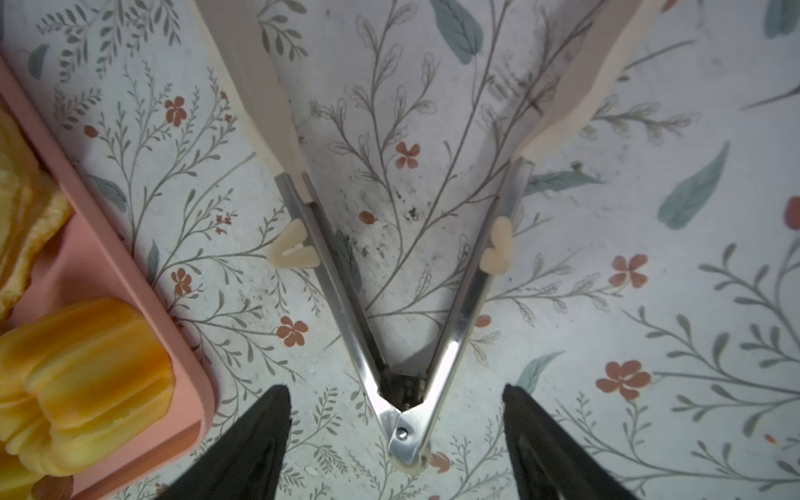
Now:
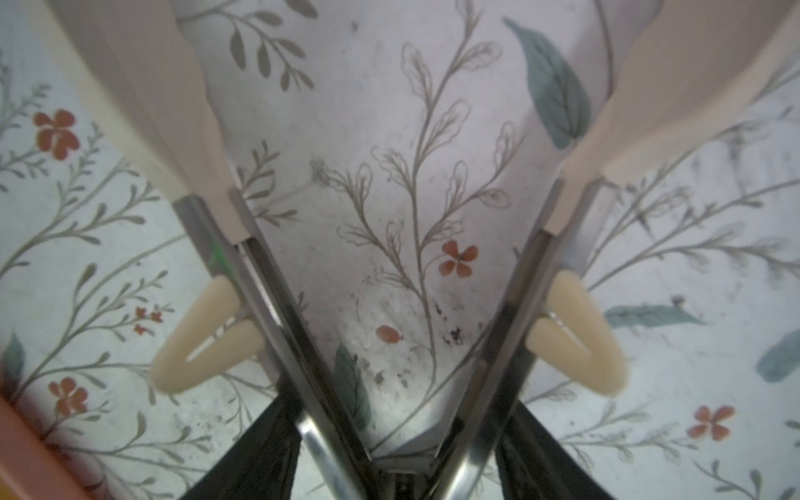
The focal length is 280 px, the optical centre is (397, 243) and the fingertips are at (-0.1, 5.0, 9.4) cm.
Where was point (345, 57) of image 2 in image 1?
[323, 33]
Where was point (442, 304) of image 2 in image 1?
[401, 190]
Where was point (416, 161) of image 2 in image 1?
[372, 90]
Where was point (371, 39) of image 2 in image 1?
[337, 18]
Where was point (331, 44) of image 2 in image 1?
[315, 27]
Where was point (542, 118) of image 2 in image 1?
[450, 45]
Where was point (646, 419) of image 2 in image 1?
[571, 271]
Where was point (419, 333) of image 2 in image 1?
[387, 214]
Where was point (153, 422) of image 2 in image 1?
[228, 297]
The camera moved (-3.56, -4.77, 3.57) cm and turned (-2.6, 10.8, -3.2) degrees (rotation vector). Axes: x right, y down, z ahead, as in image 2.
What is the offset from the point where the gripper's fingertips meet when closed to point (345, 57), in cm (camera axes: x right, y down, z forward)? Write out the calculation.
In image 1: (323, 33)
Lens distortion: small
Corrected for the turn = (323, 33) rotated by (2.6, -10.8, 3.2) degrees = (273, -9)
Disparity in x = 273 - 345 = -72 px
Pixels from centre = 273 - 397 = -124 px
Depth = (focal length · move right - pixels from centre · move ahead) / disparity = (280 · (-3.56) - (-124) · 3.57) / (-72) = (-996.8 - (-442.68)) / (-72) = -554.12 / (-72) = 7.7 cm
Right of the camera ≈ -1.4 cm
Down from the camera ≈ -4.8 cm
From the fingertips = (right, down, depth) - fingertips = (-1.4, -4.8, 7.7) - (-0.1, 5.0, 9.4) = (-1.3, -9.8, -1.7) cm
If I closed now, would that point be between the fingertips? no
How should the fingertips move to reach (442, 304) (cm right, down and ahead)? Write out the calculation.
In image 1: (401, 190)
Lens distortion: small
Corrected for the turn = (401, 190) rotated by (2.6, -10.8, 3.2) degrees = (351, 175)
Disparity in y = 175 - 304 = -129 px
Pixels from centre = 175 - 243 = -68 px
Depth = (focal length · move down - pixels from centre · move ahead) / disparity = (280 · (-4.77) - (-68) · 3.57) / (-129) = (-1335.6 - (-242.76)) / (-129) = -1092.84 / (-129) = 8.5 cm
Right of the camera = (x - centre x) · depth / focal length = (442 - 397) · 8.5 / 280 = 1.4 cm
Down from the camera = (y - centre y) · depth / focal length = (304 - 243) · 8.5 / 280 = 1.9 cm
From the fingertips = (right, down, depth) - fingertips = (1.4, 1.9, 8.5) - (-0.1, 5.0, 9.4) = (1.5, -3.1, -0.9) cm
If I closed now, would that point be between the fingertips? no
